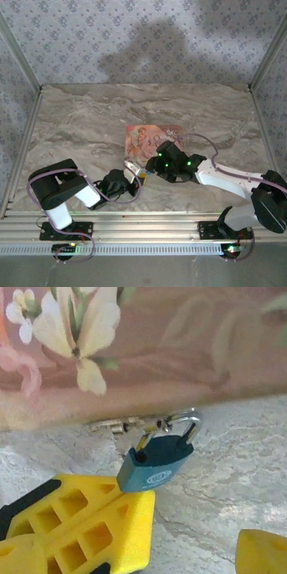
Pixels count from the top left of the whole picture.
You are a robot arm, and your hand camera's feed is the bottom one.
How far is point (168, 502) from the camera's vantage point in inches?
7.05

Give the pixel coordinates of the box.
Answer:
[207, 296]

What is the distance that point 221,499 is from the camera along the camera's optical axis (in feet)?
0.532

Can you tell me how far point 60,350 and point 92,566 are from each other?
0.295 ft

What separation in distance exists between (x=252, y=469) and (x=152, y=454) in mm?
48

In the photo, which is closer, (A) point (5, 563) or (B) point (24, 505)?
(A) point (5, 563)

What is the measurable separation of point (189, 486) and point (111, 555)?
53 millimetres

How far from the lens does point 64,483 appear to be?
0.154 meters

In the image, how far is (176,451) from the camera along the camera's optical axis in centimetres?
13.8

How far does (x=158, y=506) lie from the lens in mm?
184

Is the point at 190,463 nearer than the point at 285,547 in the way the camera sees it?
No

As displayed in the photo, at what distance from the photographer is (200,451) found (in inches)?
6.38

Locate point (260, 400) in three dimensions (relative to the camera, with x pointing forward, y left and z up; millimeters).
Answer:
(141, -48, 13)

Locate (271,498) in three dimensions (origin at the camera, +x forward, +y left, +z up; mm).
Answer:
(149, -55, -29)

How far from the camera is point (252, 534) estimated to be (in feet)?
0.277

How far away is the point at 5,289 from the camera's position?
0.085m

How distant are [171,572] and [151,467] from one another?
0.088 metres

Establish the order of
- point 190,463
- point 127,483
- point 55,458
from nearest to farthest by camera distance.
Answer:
point 127,483
point 190,463
point 55,458
